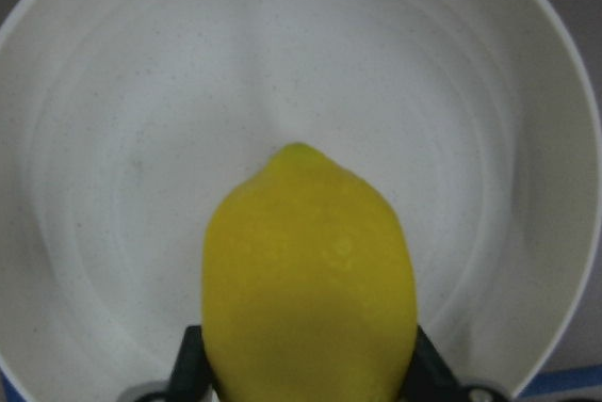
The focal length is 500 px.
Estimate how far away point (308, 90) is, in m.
0.163
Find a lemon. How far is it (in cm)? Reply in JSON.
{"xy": [309, 305], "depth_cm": 12.2}
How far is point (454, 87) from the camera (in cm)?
16.4
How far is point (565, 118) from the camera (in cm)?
15.5
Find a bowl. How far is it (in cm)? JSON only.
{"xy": [183, 46], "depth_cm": 15.7}
